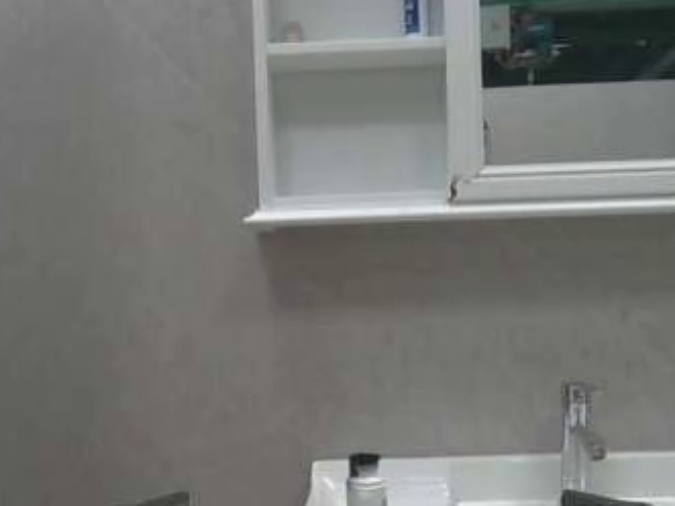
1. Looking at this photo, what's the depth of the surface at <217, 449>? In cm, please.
Roughly 118.8 cm from the viewpoint.
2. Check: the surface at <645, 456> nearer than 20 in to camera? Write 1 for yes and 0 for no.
0
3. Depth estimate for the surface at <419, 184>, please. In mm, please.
I'd say 1172 mm.
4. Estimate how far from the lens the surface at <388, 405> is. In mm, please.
Roughly 1180 mm from the viewpoint.
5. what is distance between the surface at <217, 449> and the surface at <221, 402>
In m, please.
Around 0.071 m.
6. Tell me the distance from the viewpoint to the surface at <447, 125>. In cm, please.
Around 109.8 cm.
